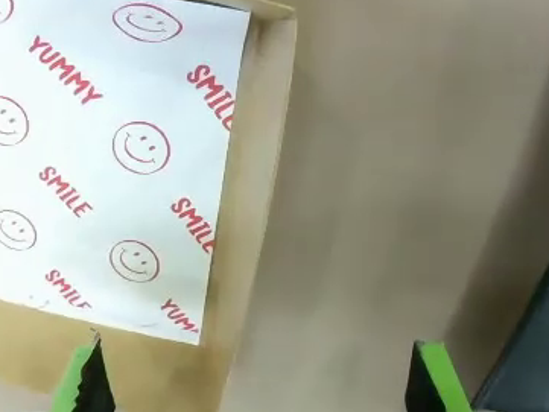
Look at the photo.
* **point (324, 148) depth:** 16 cm
* **measured distance the empty box at (254, 178) to point (324, 148):** 2 cm
* **closer to camera (point (157, 376) vs point (209, 116)):** Point (209, 116)
* **distance from camera to the empty box at (254, 178):** 16 cm
